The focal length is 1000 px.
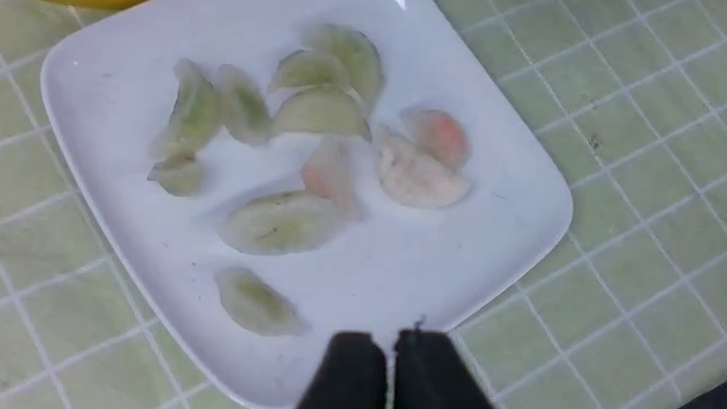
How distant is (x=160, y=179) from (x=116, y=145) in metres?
0.032

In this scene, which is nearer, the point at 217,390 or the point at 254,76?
the point at 217,390

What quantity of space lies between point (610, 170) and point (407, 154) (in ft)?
0.462

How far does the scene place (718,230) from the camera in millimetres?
606

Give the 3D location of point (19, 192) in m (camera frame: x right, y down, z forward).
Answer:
(-0.173, -0.006, 0.504)

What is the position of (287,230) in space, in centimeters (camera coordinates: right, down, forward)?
(-3.9, 1.3, 51.3)

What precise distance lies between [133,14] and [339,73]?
118 millimetres

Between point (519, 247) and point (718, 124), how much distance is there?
0.181m

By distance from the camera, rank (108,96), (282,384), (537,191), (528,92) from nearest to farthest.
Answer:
(282,384) < (108,96) < (537,191) < (528,92)

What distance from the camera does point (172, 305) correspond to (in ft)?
1.607

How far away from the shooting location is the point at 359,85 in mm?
568

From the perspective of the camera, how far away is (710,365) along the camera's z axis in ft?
1.865

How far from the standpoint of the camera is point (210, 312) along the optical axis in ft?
1.628

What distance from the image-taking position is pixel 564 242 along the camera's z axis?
57.4 cm

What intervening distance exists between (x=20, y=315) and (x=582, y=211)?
0.314 metres

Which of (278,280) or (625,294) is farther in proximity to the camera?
(625,294)

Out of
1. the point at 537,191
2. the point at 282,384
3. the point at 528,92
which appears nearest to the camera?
the point at 282,384

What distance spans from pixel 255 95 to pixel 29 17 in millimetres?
130

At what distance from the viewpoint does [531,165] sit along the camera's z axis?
56.9 cm

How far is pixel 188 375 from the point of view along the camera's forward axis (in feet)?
1.608

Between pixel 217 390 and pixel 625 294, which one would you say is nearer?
pixel 217 390

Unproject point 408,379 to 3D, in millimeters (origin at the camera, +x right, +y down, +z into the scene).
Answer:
(5, 18, 102)

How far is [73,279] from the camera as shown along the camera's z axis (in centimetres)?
49.4
